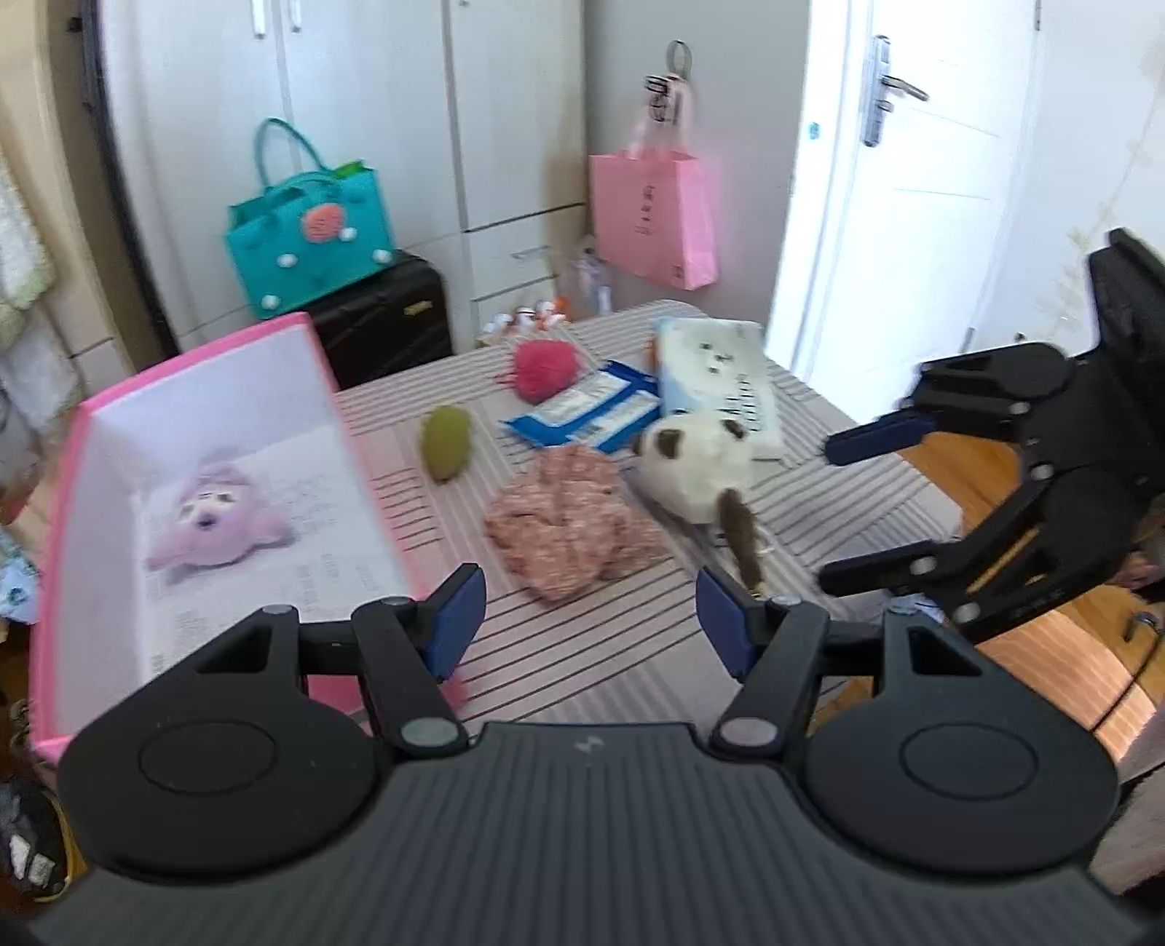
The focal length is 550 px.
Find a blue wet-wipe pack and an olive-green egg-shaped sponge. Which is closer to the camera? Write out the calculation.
Blue wet-wipe pack: pixel (601, 412), depth ≈ 43.3 cm
Olive-green egg-shaped sponge: pixel (446, 428), depth ≈ 38.4 cm
Compare the depths: 38.4 < 43.3
Closer to the camera: olive-green egg-shaped sponge
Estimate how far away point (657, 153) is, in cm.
97.9
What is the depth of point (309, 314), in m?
0.881
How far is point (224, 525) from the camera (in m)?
0.303
